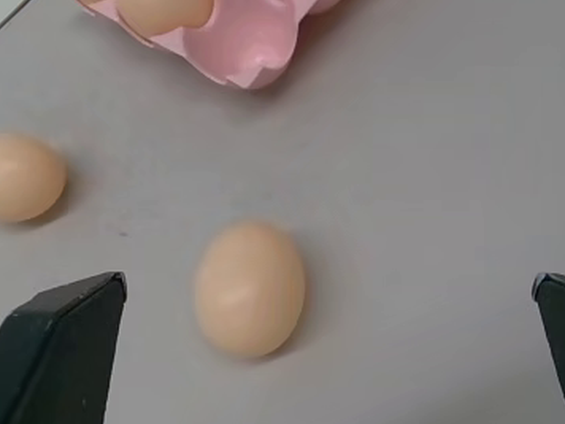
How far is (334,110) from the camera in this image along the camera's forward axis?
260 millimetres

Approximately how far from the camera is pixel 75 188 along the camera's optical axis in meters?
0.274

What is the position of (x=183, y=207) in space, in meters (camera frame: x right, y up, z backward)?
(-0.040, 0.002, -0.253)

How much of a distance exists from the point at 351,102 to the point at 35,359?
0.210 m

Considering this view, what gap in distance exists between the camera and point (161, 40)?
26.7 cm

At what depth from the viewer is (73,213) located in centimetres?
26.7

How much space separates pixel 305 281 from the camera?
222 mm

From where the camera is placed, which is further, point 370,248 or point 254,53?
point 254,53

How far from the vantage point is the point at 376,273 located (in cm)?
21.6

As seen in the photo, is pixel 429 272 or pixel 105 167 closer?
pixel 429 272

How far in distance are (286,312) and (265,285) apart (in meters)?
0.011

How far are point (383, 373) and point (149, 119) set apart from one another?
15.7 centimetres

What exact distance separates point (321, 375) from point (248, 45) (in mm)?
143

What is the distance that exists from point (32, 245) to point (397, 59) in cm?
17.2

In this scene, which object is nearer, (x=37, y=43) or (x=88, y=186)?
(x=88, y=186)

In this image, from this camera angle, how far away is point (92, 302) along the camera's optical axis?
0.085 m

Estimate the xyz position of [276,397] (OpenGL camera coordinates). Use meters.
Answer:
(-0.002, -0.061, -0.202)

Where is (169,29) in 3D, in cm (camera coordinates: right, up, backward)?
(-4.9, 7.8, -27.4)

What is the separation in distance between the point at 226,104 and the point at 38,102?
0.329 feet

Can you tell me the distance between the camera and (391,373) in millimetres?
194

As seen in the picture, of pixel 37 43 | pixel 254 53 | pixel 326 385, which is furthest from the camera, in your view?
pixel 37 43

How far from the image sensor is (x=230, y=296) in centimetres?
19.3

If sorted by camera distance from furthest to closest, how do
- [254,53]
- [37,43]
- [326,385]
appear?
[37,43], [254,53], [326,385]
